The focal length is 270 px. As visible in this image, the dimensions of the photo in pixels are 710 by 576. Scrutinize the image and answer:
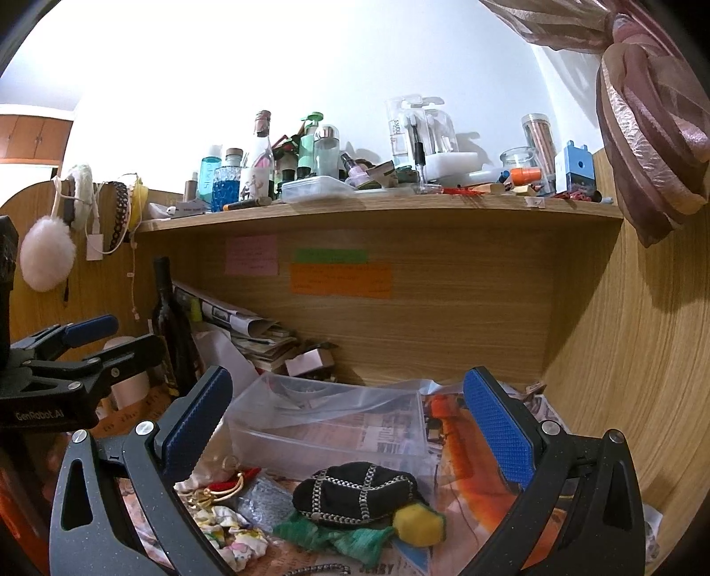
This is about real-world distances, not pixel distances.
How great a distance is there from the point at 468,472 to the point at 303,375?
1.117 feet

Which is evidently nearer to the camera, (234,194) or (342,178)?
(234,194)

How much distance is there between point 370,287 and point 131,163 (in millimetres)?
981

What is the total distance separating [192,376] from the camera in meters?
0.414

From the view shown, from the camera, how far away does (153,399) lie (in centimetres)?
39.3

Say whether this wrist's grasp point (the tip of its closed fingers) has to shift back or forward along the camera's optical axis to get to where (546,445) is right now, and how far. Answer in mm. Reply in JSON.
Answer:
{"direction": "back", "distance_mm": 76}

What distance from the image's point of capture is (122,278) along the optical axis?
1.294 ft

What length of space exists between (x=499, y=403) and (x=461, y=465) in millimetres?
322

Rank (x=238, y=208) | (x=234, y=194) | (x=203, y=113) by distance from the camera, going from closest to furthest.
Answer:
(x=238, y=208) < (x=234, y=194) < (x=203, y=113)

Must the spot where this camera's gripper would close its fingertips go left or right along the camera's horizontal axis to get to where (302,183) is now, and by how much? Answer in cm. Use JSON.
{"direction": "left", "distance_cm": 5.0}

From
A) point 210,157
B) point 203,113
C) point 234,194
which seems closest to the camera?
point 234,194

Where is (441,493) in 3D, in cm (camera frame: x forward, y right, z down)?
(25.6, 11.5, 24.7)

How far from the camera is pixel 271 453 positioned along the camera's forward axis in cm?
28.1

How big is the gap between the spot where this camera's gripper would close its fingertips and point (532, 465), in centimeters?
9.3

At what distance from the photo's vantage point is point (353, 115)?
488mm

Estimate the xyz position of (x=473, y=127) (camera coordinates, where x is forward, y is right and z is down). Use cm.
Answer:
(42.3, 24.5, -32.6)

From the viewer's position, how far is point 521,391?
17.46 inches

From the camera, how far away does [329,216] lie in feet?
1.071

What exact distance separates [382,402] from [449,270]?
267 mm

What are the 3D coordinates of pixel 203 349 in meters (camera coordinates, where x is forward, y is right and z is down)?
(0.430, -0.258, 0.099)

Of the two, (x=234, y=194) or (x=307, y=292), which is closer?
(x=234, y=194)

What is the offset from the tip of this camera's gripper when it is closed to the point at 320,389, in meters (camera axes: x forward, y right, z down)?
(0.315, -0.049, 0.127)

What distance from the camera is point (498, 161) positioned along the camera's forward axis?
0.422m

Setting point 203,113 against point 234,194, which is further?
point 203,113

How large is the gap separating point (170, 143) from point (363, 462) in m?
0.968

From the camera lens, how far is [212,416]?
0.083 m

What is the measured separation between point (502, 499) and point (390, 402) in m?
0.275
